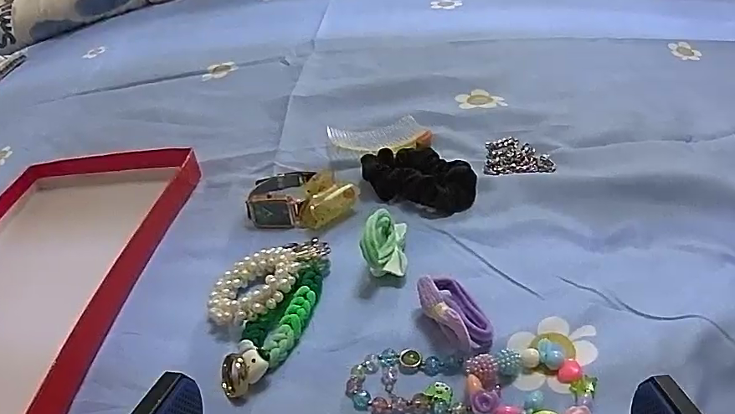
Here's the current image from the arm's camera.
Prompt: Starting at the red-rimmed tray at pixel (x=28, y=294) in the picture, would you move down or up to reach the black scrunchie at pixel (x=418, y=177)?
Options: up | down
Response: up

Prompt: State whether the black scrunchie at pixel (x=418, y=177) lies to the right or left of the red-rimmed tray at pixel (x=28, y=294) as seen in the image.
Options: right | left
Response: right

